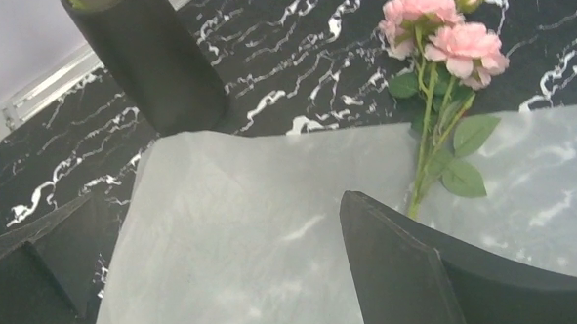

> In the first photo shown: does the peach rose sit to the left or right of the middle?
right
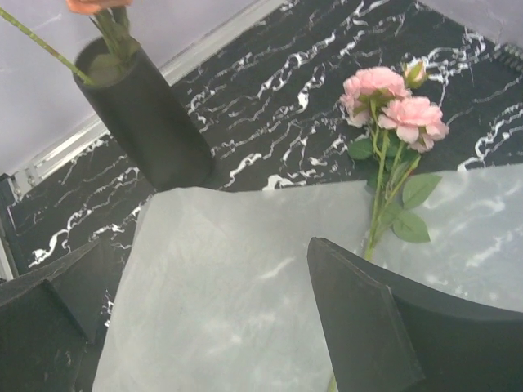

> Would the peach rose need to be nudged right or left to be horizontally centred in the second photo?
left
